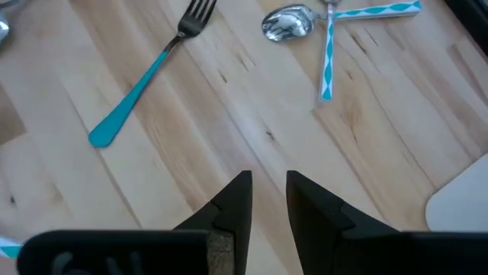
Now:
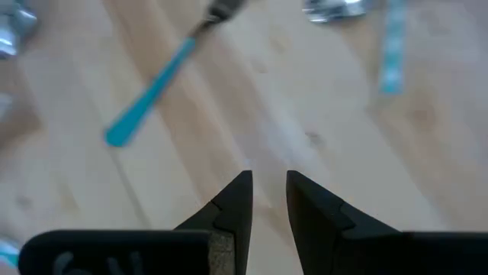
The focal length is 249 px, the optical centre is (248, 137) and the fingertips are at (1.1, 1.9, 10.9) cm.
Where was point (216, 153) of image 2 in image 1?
[191, 151]
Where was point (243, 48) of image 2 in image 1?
[210, 61]
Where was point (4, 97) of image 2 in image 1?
out of view
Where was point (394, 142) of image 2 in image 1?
[333, 139]
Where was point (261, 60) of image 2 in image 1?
[226, 71]
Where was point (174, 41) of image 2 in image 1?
[147, 53]
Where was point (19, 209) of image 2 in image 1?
[9, 207]
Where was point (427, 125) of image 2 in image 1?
[357, 126]
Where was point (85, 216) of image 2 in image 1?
[75, 215]
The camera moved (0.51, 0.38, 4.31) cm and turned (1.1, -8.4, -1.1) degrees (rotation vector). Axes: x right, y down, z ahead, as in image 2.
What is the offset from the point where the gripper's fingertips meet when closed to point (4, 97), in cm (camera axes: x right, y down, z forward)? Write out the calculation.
In image 1: out of view, so can't triangulate
Depth by eye ~ 20.9 cm
Right of the camera ~ -20.7 cm
Down from the camera ~ -3.4 cm
Offset = (right, down, depth) - fingertips = (-20.7, -3.4, 20.9) - (1.1, 1.9, 10.9) = (-21.8, -5.3, 10.0) cm
Would the fingertips close on that exact spot? no
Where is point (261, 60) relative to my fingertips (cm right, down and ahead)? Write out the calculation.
In image 1: (226, 71)
Lens distortion: small
Corrected for the turn = (226, 71) rotated by (-1.1, 8.4, 1.1) degrees = (264, 76)
Disparity in y = 76 - 60 = 16 px
Pixels from centre = 76 - 137 = -61 px
Depth = (focal length * move down - pixels from centre * move ahead) / disparity = (249 * 0.38 - (-61) * 4.31) / 16 = (94.62 - (-262.91)) / 16 = 357.53 / 16 = 22.3 cm
Right of the camera = (x - centre x) * depth / focal length = (261 - 248) * 22.3 / 249 = 1.2 cm
Down from the camera = (y - centre y) * depth / focal length = (60 - 137) * 22.3 / 249 = -6.9 cm
Offset = (right, down, depth) - fingertips = (1.2, -6.9, 22.3) - (1.1, 1.9, 10.9) = (0.1, -8.8, 11.4) cm
Would the fingertips close on that exact spot? no
